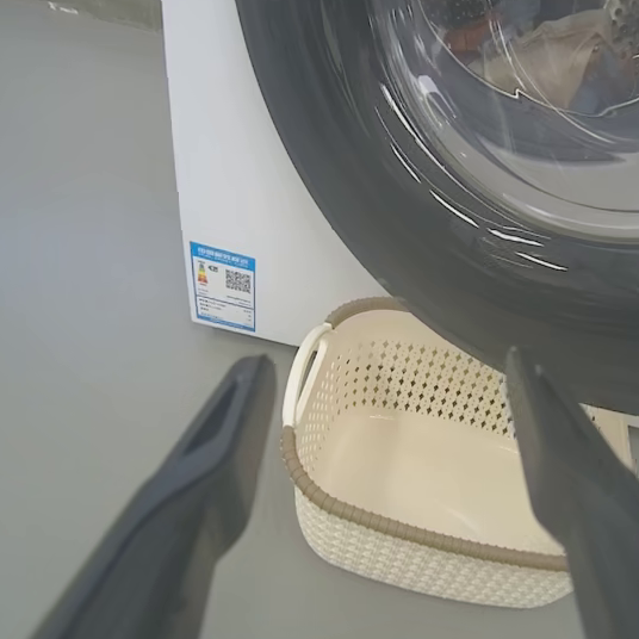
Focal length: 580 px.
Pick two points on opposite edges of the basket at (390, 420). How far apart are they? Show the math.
Real size ≈ 24.3 cm
Edges: (350, 303), (452, 598)
Apparent size = √((452 − 350)² + (598 − 303)²) = 312 px
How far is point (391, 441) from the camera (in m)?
0.575
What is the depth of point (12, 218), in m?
0.706
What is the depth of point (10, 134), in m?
0.844
